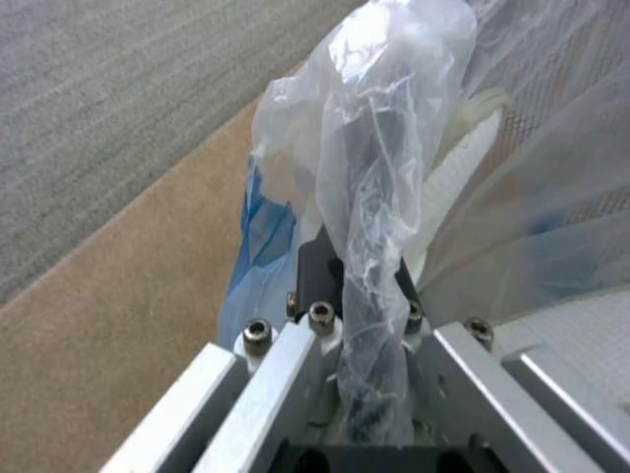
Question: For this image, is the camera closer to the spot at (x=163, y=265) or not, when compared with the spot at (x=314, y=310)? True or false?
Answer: false

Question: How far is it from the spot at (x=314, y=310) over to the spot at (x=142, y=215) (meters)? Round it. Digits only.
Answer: 0.49

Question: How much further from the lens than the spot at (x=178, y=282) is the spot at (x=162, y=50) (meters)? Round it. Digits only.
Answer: 0.25

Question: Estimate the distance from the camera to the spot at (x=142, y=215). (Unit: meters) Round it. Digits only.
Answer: 0.50

